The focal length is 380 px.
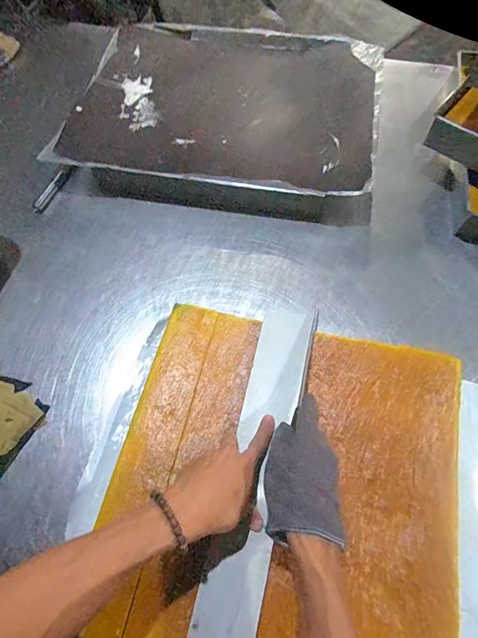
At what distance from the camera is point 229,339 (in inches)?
22.68

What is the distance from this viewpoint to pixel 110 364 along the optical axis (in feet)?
1.947

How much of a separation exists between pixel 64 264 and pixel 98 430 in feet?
0.977

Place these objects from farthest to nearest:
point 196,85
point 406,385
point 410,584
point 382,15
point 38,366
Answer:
point 382,15 → point 196,85 → point 38,366 → point 406,385 → point 410,584

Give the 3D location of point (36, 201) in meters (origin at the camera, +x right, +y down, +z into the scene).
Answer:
(-0.374, -0.217, 0.711)

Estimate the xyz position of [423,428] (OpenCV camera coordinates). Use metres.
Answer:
(0.242, 0.144, 0.505)

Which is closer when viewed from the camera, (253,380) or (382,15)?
(253,380)

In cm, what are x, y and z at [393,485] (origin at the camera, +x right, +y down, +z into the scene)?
(19.3, 20.8, 47.9)

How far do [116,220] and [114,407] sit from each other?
343 mm

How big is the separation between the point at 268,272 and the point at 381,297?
0.192 metres

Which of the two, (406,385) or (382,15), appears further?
(382,15)

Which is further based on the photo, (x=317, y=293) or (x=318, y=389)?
(x=317, y=293)

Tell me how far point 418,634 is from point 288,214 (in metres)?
0.619

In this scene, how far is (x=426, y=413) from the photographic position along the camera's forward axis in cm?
51.2

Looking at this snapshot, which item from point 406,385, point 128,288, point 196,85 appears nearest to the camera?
point 406,385

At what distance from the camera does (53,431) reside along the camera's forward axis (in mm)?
549

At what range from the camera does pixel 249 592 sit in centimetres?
42.1

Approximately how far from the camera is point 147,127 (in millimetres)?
749

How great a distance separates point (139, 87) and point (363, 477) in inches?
31.68

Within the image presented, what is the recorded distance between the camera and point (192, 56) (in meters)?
0.813

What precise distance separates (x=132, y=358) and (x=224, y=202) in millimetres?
337

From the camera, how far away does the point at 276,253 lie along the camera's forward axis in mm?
678

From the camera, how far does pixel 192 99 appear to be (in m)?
0.780
